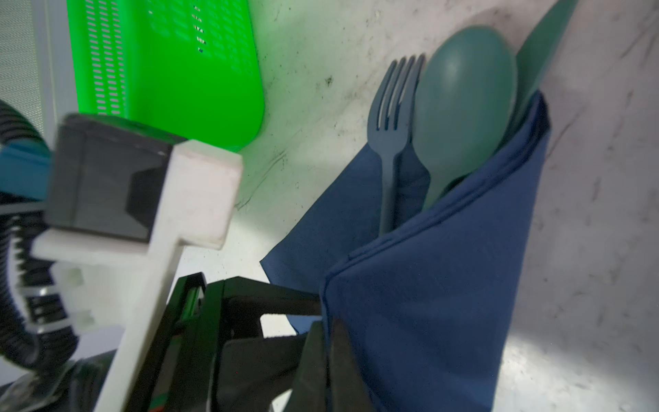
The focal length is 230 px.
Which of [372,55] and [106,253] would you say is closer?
[106,253]

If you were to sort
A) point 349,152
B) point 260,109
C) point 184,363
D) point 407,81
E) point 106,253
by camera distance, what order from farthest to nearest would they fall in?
point 260,109 > point 349,152 > point 407,81 > point 184,363 > point 106,253

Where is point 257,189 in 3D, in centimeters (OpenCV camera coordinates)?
(-6.3, -0.9, 21.7)

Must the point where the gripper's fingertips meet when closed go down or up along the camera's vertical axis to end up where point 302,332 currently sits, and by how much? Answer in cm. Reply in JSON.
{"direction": "down", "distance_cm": 5.0}

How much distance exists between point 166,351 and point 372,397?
0.084 m

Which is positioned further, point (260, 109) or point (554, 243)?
point (260, 109)

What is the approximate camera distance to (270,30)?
0.188 m

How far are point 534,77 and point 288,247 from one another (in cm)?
17.1

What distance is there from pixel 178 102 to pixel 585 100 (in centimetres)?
18.6

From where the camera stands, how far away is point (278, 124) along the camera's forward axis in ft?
0.624

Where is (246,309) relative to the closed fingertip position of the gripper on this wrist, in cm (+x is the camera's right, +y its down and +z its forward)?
(-4.0, 0.3, 2.6)

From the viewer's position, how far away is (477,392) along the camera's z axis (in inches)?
3.92

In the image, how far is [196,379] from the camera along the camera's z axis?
0.263 feet

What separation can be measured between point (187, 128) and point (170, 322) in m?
0.105

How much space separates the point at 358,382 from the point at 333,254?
3.86 inches

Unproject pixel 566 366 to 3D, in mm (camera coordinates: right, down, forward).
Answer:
(92, 60, 88)

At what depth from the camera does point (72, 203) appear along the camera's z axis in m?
0.061

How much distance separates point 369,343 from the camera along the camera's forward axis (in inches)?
3.59

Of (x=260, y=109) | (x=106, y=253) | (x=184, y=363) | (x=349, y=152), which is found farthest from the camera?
(x=260, y=109)

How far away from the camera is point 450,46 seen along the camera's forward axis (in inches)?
3.72

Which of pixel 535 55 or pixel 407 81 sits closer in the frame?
pixel 535 55

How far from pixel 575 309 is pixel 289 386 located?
0.111 metres

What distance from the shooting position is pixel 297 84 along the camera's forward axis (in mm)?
173

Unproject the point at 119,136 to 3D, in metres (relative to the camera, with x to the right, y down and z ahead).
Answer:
(-0.054, -0.016, 0.061)

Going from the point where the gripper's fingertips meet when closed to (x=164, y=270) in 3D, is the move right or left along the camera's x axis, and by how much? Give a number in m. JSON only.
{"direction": "left", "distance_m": 0.048}

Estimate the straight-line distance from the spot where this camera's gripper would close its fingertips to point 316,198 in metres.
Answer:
0.090

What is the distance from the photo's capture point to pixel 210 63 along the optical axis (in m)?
0.150
